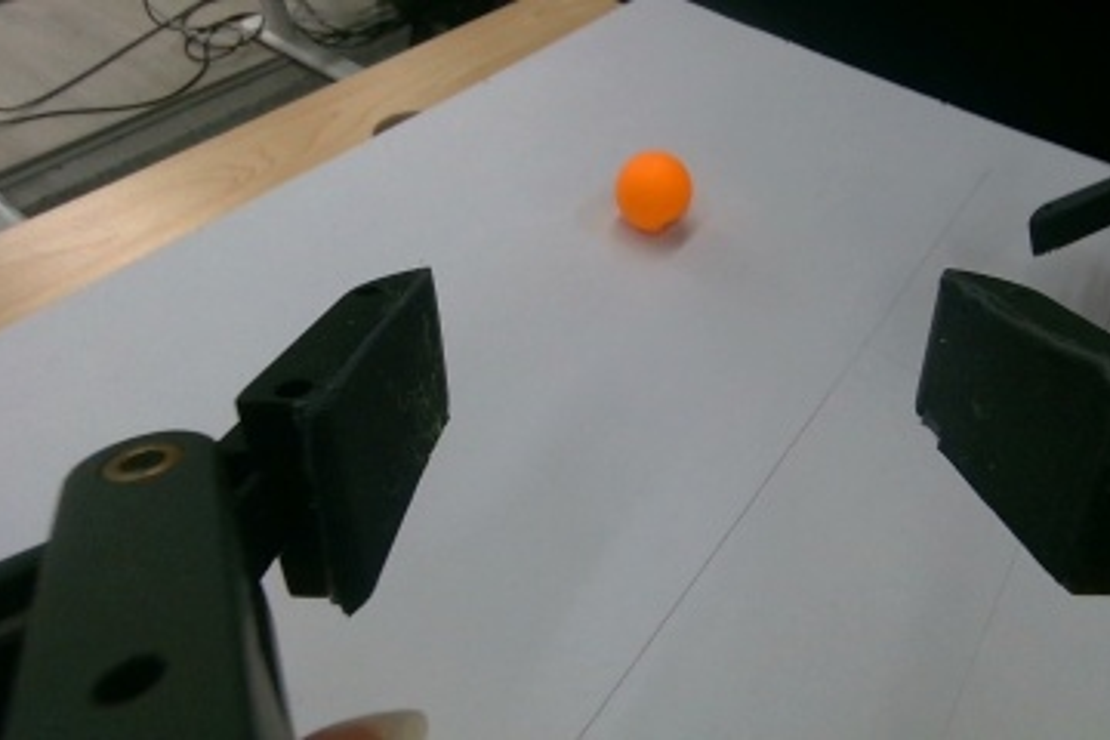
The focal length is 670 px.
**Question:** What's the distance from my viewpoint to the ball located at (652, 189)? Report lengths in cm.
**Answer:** Approximately 33cm

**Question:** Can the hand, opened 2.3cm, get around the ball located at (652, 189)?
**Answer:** No

